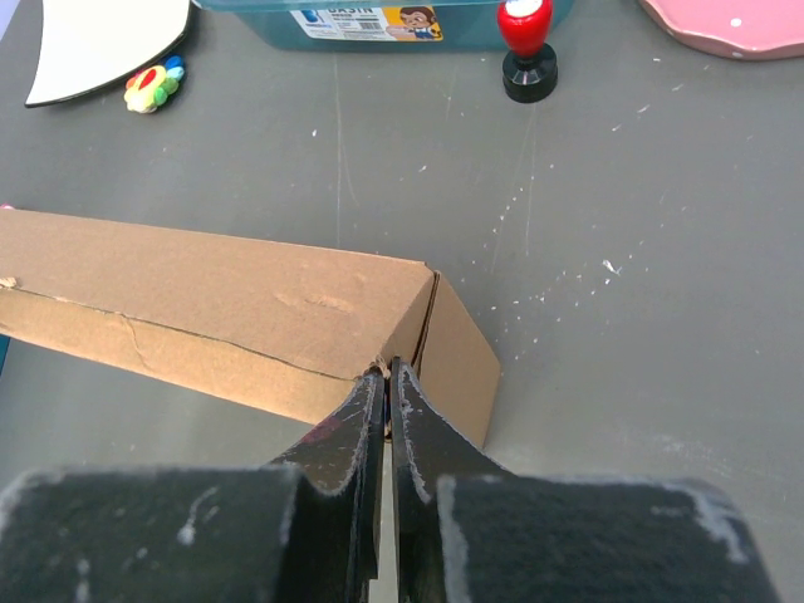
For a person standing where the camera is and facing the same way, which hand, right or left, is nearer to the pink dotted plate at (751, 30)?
right
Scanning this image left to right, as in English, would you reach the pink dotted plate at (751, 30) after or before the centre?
after
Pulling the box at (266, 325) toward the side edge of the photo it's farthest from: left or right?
right
